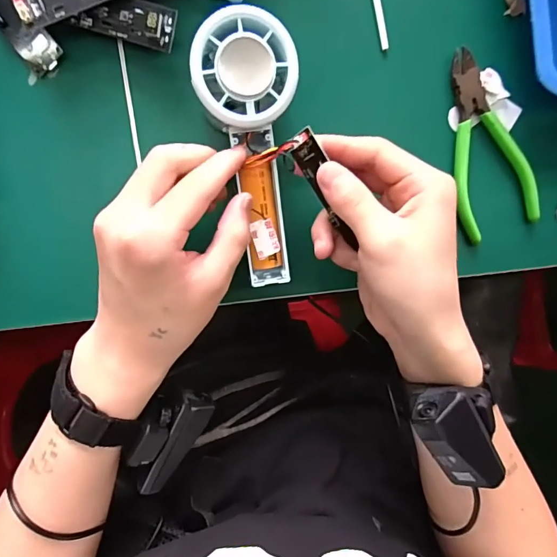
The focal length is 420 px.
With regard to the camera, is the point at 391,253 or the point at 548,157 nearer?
the point at 391,253

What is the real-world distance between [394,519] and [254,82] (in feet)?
1.081

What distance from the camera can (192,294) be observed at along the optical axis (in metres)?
0.231

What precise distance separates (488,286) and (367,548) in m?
0.310

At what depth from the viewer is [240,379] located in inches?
14.95

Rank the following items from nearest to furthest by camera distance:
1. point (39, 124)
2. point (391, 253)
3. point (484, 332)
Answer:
point (391, 253), point (39, 124), point (484, 332)

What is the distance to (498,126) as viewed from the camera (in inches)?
11.81

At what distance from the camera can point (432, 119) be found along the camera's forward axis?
30.9cm

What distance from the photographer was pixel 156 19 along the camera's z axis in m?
0.267

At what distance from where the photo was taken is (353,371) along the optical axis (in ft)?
1.257

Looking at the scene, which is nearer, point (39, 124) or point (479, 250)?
point (39, 124)

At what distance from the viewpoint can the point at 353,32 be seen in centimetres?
29.9

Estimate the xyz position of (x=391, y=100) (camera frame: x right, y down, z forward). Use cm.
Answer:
(8.0, -12.3, 30.9)

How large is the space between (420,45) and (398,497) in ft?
1.105

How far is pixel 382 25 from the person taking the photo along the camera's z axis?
295 millimetres

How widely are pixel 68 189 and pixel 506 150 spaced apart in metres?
0.307

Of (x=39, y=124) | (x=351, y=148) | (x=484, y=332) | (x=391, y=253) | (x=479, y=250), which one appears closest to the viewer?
(x=391, y=253)

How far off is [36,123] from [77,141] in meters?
0.026

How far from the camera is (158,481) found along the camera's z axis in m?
0.269

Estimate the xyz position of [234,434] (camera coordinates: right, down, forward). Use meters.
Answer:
(-0.037, 0.132, 0.347)

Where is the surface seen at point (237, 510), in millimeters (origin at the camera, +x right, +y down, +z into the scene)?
(-33, 187, 326)

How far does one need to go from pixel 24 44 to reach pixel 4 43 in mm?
17
